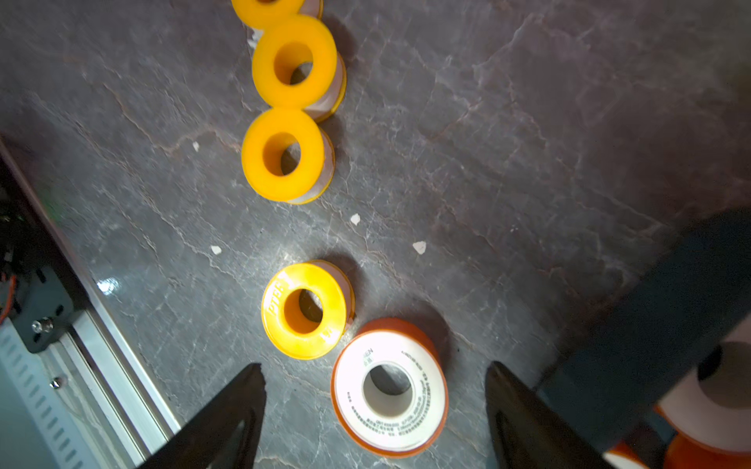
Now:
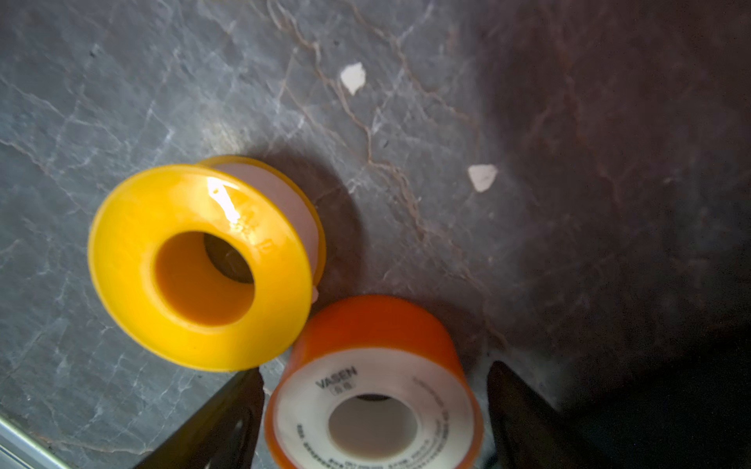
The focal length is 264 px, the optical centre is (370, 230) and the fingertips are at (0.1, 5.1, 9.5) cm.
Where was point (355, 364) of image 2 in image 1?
[371, 346]
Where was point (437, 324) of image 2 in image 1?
[418, 330]
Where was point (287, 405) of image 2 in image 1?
[340, 378]
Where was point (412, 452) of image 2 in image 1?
[413, 409]
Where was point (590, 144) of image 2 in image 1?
[465, 222]
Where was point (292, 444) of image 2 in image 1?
[345, 406]
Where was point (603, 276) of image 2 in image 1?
[505, 287]
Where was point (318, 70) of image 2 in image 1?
[342, 219]
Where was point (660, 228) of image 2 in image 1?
[522, 254]
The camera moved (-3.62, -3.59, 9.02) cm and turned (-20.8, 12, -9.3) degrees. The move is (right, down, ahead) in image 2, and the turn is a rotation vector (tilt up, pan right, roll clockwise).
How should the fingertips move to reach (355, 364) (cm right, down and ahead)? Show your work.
In image 1: (371, 346)
Lens distortion: small
With the camera's turn undone = (371, 346) rotated by (20.8, -12, 9.3) degrees = (307, 239)
Disparity in y = 239 - 364 = -125 px
Pixels from centre = 239 - 230 = 9 px
Depth = (focal length * move down - pixels from centre * move ahead) / disparity = (264 * (-3.59) - 9 * 9.02) / (-125) = (-947.76 - 81.18) / (-125) = -1028.94 / (-125) = 8.2 cm
Right of the camera ~ -0.5 cm
Down from the camera ~ 3.9 cm
Offset = (right, down, depth) - fingertips = (-0.5, 3.9, 8.2) - (0.1, 5.1, 9.5) = (-0.6, -1.2, -1.3) cm
Between the fingers? maybe
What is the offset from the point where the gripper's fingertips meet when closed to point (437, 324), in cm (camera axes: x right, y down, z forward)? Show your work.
In image 1: (418, 330)
Lens distortion: small
With the camera's turn undone = (418, 330) rotated by (20.8, -12, 9.3) degrees = (353, 231)
Disparity in y = 231 - 324 = -93 px
Pixels from centre = 231 - 230 = 1 px
Depth = (focal length * move down - pixels from centre * move ahead) / disparity = (264 * (-3.59) - 1 * 9.02) / (-93) = (-947.76 - 9.02) / (-93) = -956.78 / (-93) = 10.3 cm
Right of the camera ~ 2.6 cm
Down from the camera ~ 3.4 cm
Offset = (right, down, depth) - fingertips = (2.6, 3.4, 10.3) - (0.1, 5.1, 9.5) = (2.5, -1.7, 0.8) cm
Between the fingers? maybe
